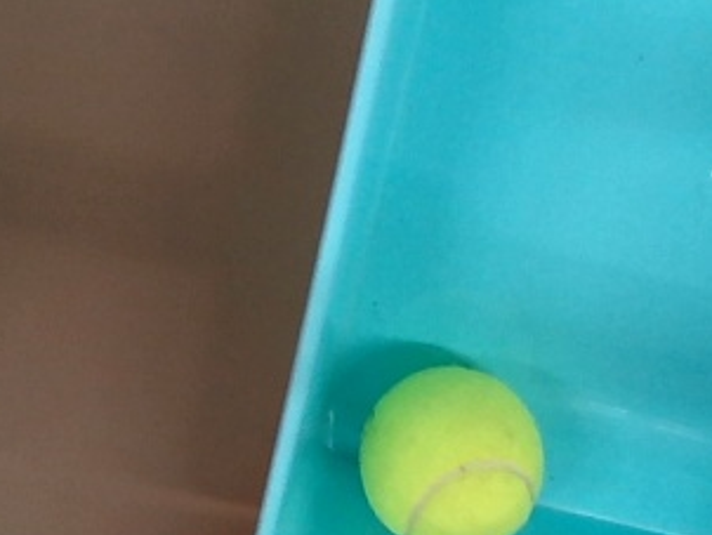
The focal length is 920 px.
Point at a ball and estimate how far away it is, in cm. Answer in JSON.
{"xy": [451, 463], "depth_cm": 29.9}
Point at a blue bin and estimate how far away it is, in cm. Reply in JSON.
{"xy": [706, 166], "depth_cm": 30.5}
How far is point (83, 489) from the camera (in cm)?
40.0
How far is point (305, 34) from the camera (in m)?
0.303
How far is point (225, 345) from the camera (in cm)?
35.9
